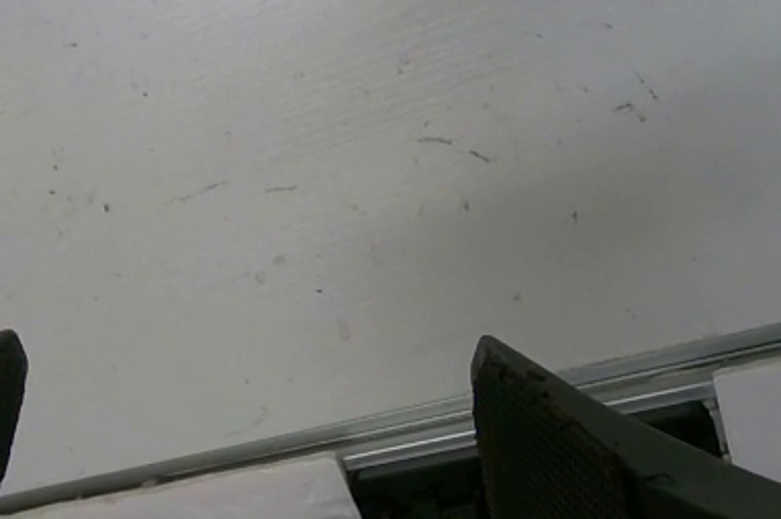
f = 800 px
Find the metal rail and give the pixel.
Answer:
<653, 372>
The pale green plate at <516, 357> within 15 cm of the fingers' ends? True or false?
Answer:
Not in frame.
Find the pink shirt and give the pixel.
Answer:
Not found.
